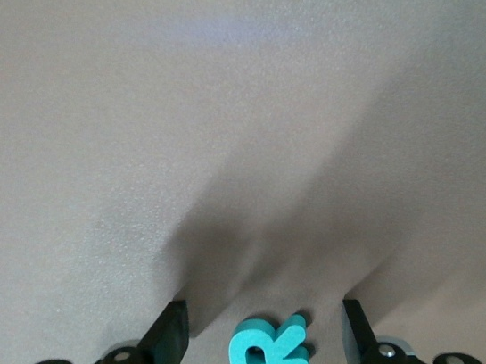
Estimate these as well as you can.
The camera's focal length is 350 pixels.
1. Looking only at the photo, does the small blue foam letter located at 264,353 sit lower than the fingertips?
Yes.
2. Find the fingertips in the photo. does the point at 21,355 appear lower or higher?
Lower.
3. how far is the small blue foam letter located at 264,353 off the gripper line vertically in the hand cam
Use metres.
0.016 m down.
